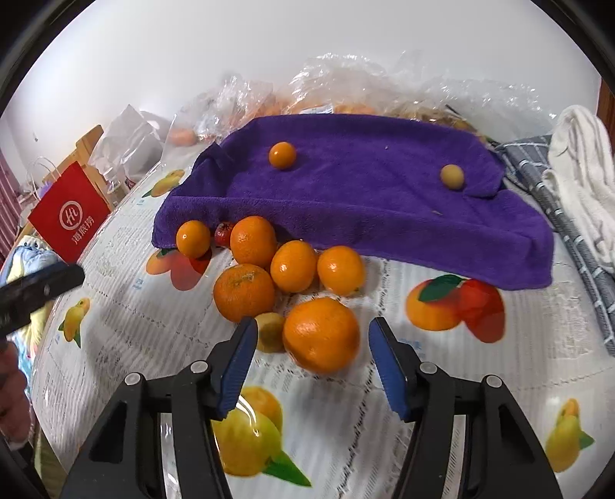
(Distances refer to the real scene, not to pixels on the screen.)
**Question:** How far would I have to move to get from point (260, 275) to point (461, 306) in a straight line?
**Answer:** Approximately 5.5 inches.

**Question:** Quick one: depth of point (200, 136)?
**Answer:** Around 13.6 inches.

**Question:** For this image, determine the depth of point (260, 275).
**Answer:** Looks like 5.8 inches.

